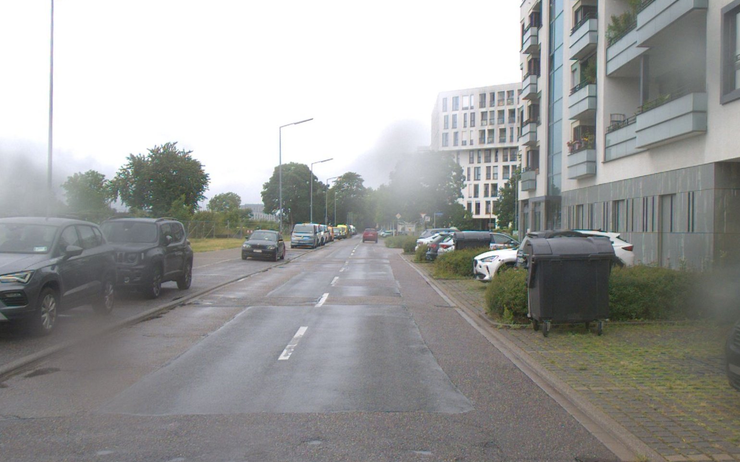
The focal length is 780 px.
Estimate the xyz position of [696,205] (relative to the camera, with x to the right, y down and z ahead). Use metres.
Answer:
(10.16, -0.76, 23.88)

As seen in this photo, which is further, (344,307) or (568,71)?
(568,71)

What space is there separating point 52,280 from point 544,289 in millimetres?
7207

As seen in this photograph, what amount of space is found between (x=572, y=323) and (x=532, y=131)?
36453 millimetres

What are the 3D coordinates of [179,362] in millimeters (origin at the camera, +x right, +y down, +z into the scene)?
(-2305, 1522, 9475)

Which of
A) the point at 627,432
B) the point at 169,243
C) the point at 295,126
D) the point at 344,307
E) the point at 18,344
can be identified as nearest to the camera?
the point at 627,432

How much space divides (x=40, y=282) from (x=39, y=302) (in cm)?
27

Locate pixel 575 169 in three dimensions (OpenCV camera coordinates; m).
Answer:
(9.67, -2.78, 36.26)

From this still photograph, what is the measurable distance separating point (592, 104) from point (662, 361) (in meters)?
26.3

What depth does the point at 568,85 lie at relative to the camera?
130 feet

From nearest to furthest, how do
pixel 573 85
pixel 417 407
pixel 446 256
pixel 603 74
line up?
pixel 417 407
pixel 446 256
pixel 603 74
pixel 573 85

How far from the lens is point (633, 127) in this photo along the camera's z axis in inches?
1323

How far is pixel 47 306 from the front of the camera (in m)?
11.1

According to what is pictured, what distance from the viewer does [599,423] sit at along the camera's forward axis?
22.3 feet

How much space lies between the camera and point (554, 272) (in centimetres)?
1189

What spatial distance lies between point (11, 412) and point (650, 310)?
33.1 ft

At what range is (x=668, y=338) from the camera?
39.0 feet

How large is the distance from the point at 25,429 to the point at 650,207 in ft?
82.5

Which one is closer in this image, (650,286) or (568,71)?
(650,286)

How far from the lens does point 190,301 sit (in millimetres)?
17593

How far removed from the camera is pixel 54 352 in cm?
1024

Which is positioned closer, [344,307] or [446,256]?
[344,307]

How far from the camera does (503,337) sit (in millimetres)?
12540
